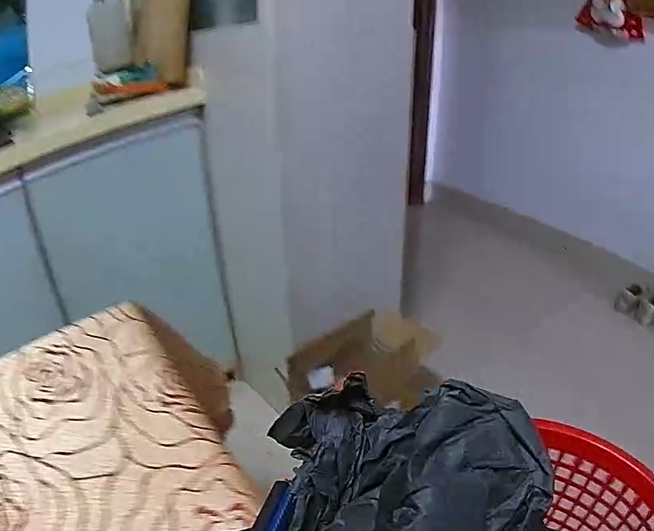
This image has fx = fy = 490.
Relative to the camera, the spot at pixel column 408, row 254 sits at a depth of 6.3 ft.
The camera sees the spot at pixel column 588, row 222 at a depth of 5.9 ft.
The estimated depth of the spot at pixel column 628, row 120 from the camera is 5.0 ft.
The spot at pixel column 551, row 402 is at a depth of 3.8 ft.
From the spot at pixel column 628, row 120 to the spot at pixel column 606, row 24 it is 1.3 ft.
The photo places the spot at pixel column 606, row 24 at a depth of 4.6 ft.
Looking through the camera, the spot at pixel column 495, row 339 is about 4.7 ft away.
